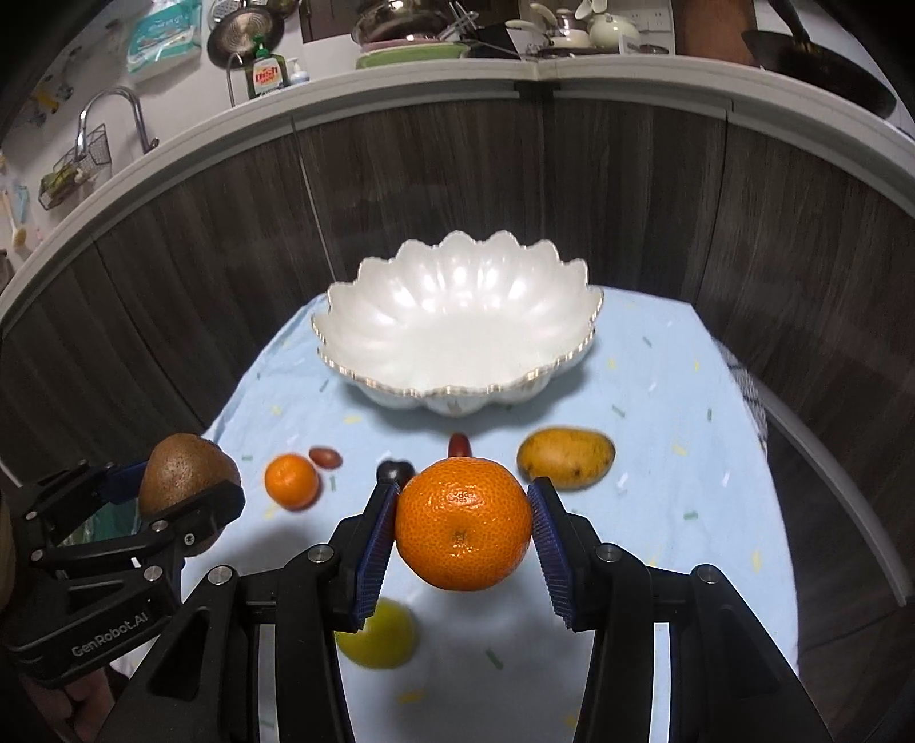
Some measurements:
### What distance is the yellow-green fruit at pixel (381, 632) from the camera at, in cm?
15.5 cm

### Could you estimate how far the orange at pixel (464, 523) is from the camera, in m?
0.094 m

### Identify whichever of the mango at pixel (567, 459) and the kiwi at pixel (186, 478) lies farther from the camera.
the mango

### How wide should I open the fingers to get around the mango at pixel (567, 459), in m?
0.046 m

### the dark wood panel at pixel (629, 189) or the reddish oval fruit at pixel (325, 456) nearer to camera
the reddish oval fruit

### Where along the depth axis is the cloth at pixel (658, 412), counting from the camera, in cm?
28.5 cm

